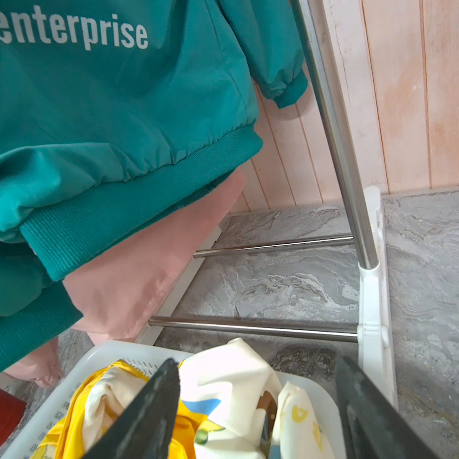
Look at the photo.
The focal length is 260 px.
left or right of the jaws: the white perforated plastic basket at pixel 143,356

Left

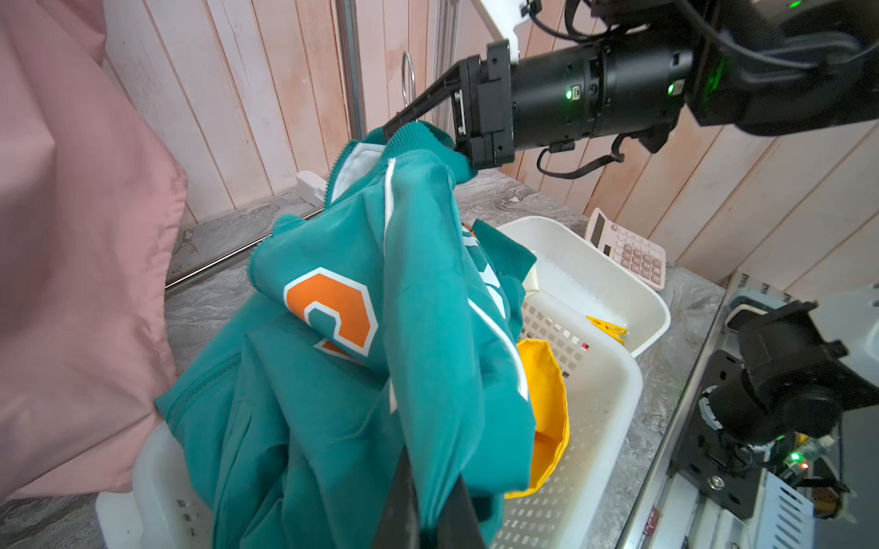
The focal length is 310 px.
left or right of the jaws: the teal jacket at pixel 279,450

Left

